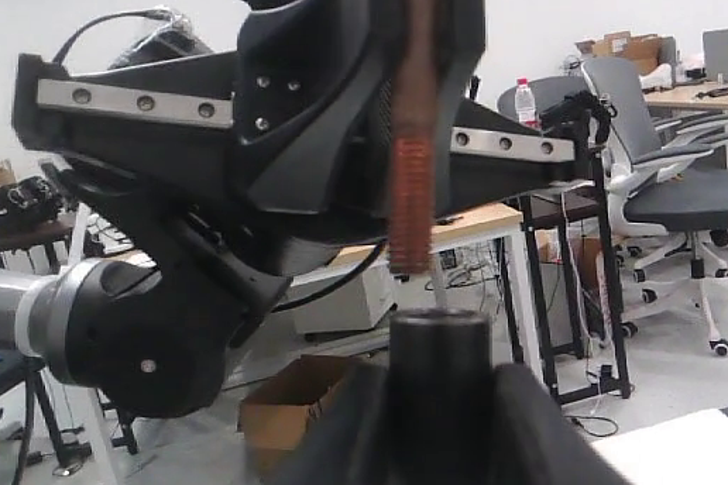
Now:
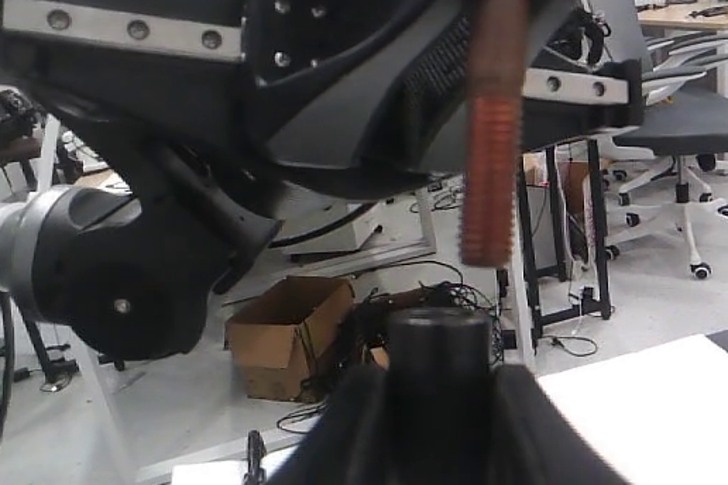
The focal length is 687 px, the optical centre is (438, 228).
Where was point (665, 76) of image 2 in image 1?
[673, 154]
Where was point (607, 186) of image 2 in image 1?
[621, 262]
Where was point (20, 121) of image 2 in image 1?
[46, 206]
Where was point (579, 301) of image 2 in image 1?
[597, 379]
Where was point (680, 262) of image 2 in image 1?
[699, 339]
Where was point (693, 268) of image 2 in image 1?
[712, 345]
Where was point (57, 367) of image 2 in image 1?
[70, 450]
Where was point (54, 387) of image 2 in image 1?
[66, 471]
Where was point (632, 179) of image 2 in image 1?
[647, 255]
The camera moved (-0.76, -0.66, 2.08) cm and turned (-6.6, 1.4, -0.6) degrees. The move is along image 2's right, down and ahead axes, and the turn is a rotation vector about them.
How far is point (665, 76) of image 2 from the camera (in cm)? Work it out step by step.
In image 1: (673, 154)
Lens distortion: small
Corrected for the turn = (673, 154) rotated by (6.6, -1.4, 0.6) degrees = (660, 76)
Shift in x = 660 - 665 = -5 px, too small to triangulate
Depth by eye: about 244.1 cm
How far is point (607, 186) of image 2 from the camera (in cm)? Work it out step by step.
In image 1: (621, 262)
Lens distortion: small
Corrected for the turn = (621, 262) rotated by (6.6, -1.4, 0.6) degrees = (603, 185)
Shift in x = 603 - 607 = -4 px, too small to triangulate
Depth by eye: about 326.2 cm
